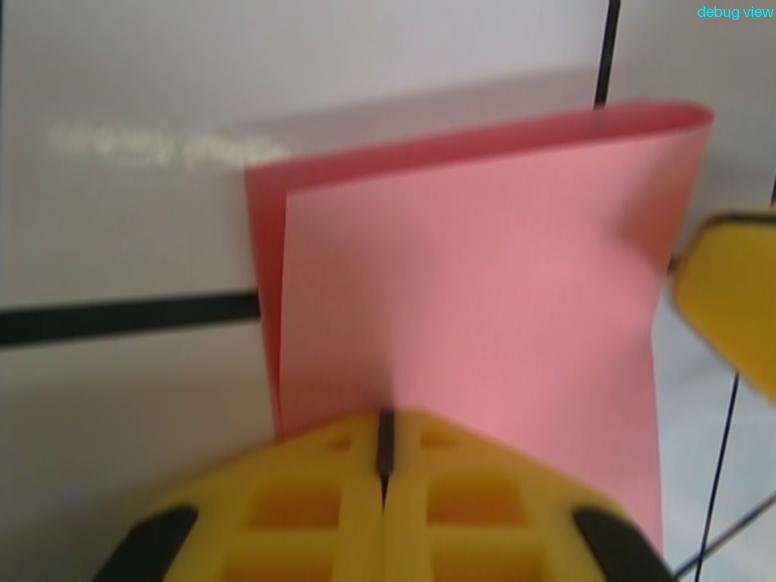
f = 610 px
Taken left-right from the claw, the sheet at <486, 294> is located 0.016 m right.
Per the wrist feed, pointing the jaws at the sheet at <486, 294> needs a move up.
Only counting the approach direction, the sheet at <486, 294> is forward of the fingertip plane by 0.011 m.
